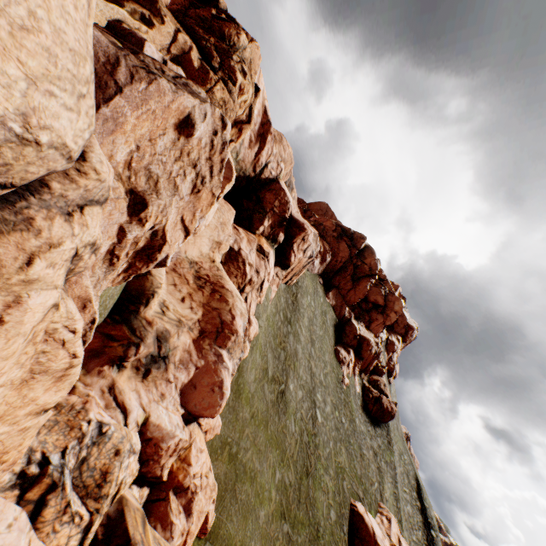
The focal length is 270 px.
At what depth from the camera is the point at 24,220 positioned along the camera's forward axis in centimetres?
305

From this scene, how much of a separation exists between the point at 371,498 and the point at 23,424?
42334 mm

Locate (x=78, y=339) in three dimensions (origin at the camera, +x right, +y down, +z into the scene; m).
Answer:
(-3.11, 1.07, 4.36)

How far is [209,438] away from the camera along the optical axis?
50.2 ft

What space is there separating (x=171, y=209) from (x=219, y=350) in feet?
23.2

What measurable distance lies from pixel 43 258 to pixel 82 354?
2.16m

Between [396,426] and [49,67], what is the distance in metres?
80.8

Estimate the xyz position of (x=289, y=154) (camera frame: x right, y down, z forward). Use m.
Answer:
(1.59, -11.27, 26.05)

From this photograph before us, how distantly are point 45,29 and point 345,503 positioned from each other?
39058 mm

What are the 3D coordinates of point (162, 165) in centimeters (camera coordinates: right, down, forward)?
(-294, -285, 727)

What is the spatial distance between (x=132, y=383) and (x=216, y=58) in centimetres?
1392

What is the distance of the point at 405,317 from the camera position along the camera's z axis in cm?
7094

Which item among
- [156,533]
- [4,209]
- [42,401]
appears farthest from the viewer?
[156,533]

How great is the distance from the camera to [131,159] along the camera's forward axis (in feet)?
21.2

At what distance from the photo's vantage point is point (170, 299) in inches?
460

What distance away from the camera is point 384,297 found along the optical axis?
6006 centimetres

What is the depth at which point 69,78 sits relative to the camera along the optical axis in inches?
98.0

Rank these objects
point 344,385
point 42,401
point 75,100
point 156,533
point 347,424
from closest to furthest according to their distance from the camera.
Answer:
point 75,100 → point 42,401 → point 156,533 → point 347,424 → point 344,385

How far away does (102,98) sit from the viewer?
520 cm

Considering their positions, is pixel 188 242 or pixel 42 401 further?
pixel 188 242

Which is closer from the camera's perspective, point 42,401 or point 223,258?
point 42,401

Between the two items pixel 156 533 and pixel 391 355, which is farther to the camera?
pixel 391 355

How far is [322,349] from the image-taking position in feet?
123
